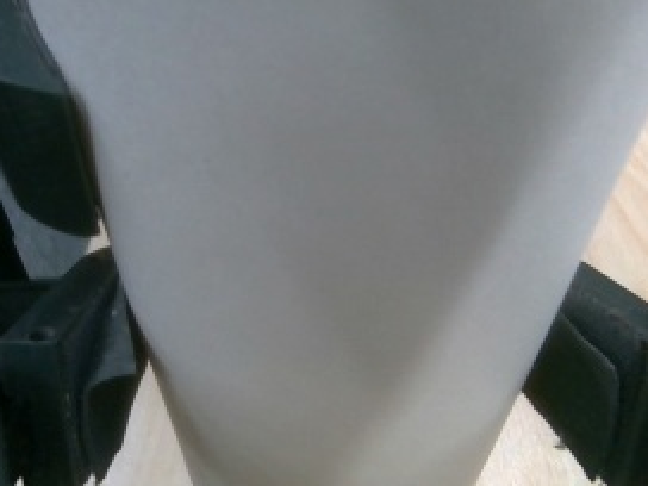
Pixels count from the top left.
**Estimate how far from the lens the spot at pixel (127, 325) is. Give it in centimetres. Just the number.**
7.7

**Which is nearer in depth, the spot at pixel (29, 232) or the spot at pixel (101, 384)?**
spot at pixel (101, 384)

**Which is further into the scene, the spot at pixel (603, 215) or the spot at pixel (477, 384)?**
spot at pixel (603, 215)

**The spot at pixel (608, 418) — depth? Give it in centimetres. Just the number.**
7.5

